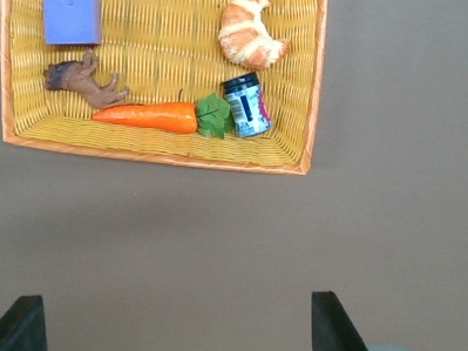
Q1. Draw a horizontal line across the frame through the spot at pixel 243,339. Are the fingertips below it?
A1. No

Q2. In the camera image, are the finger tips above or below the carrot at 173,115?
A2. Below

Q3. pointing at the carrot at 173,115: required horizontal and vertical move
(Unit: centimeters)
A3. Left 3.4 cm, up 3.4 cm

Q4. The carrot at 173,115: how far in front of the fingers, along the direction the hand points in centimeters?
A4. About 44.3 cm

